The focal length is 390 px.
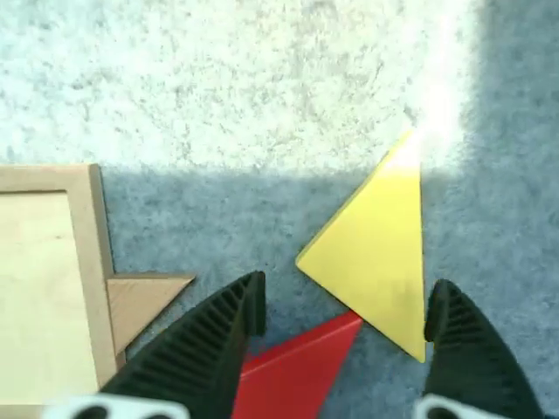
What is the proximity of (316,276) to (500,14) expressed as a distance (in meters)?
0.115

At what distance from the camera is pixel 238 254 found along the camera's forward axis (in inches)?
6.30

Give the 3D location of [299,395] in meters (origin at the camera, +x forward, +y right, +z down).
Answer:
(0.156, 0.004, 0.074)

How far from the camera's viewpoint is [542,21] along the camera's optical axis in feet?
0.456

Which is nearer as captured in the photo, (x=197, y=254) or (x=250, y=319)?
(x=250, y=319)

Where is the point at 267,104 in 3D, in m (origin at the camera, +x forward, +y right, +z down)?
(0.147, -0.008, -0.040)

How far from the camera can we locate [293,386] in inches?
6.13

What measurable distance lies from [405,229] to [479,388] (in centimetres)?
7.8

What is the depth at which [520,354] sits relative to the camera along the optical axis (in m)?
0.165

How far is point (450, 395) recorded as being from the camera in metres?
0.076

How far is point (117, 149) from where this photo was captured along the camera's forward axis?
0.153 m

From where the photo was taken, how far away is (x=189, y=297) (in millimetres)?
165

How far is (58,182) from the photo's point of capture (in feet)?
0.486

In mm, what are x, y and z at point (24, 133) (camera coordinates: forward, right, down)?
(153, -102, -30)

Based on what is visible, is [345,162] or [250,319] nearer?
[250,319]

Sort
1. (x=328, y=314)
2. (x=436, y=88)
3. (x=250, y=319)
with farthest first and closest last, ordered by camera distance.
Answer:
(x=328, y=314), (x=436, y=88), (x=250, y=319)

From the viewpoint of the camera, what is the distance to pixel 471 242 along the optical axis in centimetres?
15.6

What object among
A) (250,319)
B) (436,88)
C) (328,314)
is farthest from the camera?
(328,314)

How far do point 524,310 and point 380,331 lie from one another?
0.060 m

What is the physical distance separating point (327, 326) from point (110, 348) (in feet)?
0.291

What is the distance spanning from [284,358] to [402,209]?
73 millimetres

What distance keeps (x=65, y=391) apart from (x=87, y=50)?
0.144 meters

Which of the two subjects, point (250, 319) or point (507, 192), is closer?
point (250, 319)
